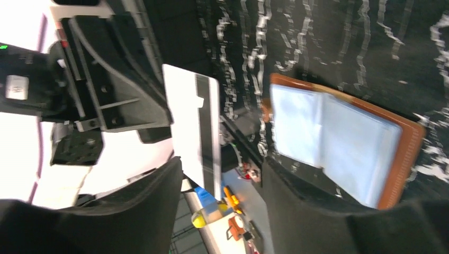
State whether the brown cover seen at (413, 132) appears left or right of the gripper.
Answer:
Right.
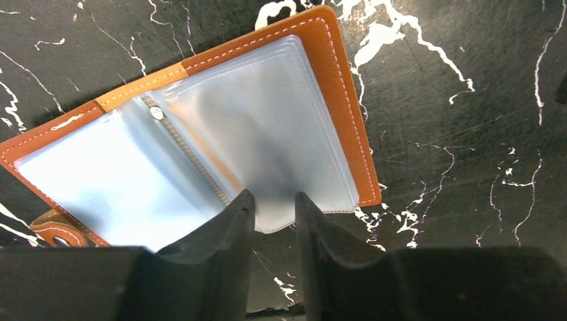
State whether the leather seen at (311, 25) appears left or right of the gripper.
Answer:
Right.
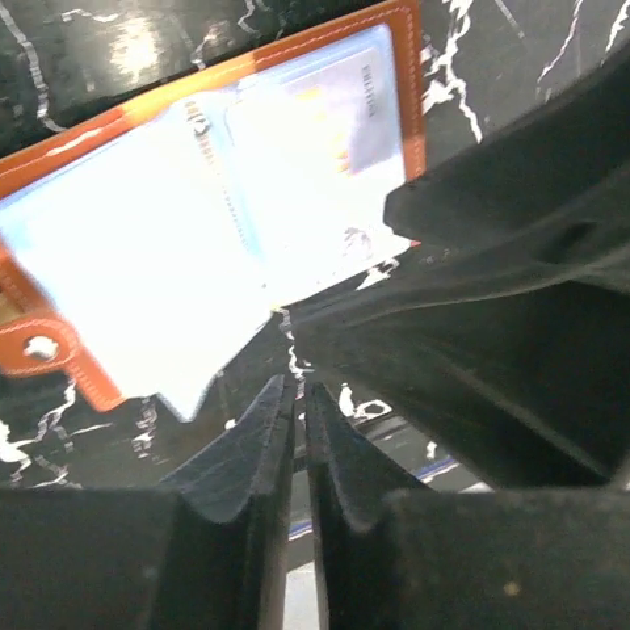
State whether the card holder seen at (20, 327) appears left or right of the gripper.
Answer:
Left.
